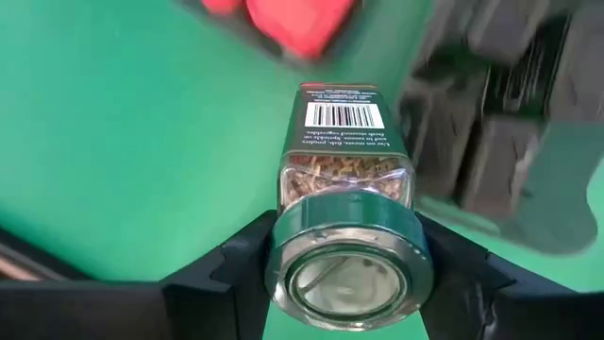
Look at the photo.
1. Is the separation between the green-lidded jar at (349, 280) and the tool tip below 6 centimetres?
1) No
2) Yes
2
